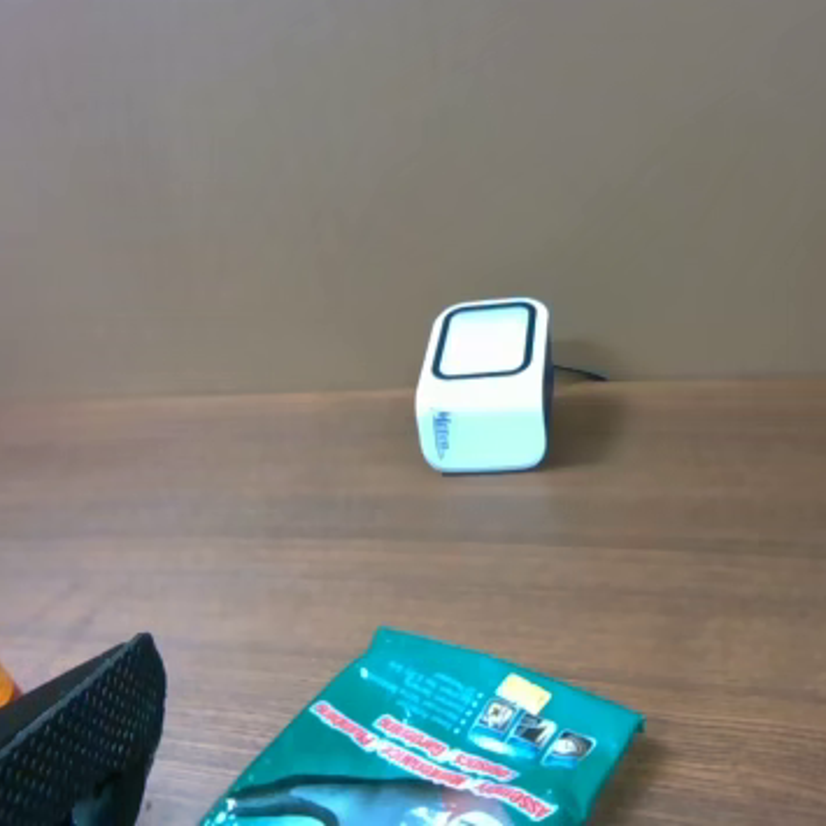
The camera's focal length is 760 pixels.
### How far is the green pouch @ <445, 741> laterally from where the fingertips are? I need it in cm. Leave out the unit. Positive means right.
-3.4

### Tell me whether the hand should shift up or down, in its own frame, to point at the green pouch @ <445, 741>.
down

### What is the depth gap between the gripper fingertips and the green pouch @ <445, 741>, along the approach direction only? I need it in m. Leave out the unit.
0.146

